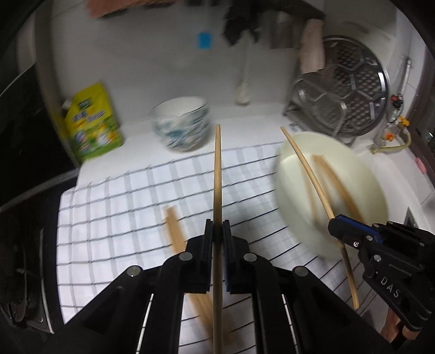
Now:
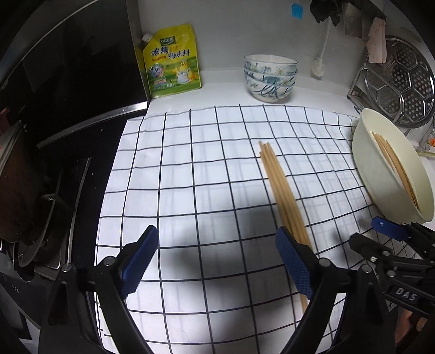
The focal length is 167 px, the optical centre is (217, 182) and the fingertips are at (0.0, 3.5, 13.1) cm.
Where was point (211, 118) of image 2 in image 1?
[124, 187]
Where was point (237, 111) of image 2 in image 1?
[145, 175]
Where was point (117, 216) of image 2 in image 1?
[68, 284]
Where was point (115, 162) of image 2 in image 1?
[58, 238]
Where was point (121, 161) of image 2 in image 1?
[63, 237]
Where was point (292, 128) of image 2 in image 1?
[199, 182]
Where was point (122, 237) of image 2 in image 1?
[75, 299]
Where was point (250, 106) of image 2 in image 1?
[158, 167]
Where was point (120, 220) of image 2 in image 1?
[71, 287]
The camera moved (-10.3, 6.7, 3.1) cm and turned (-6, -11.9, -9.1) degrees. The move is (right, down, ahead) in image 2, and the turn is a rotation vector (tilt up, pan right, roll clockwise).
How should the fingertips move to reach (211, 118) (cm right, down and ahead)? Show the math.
Match in image 1: (124, 187)
Lens distortion: too large to triangulate
Estimated depth ~ 28.0 cm
Right of the camera ~ -0.9 cm
Down from the camera ~ -11.3 cm
Offset = (right, down, depth) - fingertips = (-0.9, -11.3, 28.0) - (0.0, 3.5, 13.1) = (-0.9, -14.8, 14.9) cm
Is that point where the fingertips would close? no
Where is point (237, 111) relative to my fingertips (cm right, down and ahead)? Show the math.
Match in image 1: (145, 175)
Lens distortion: too large to triangulate
Estimated depth ~ 28.6 cm
Right of the camera ~ 3.8 cm
Down from the camera ~ -13.1 cm
Offset = (right, down, depth) - fingertips = (3.8, -13.1, 28.6) - (0.0, 3.5, 13.1) = (3.8, -16.6, 15.5) cm
Is that point where the fingertips would close? no
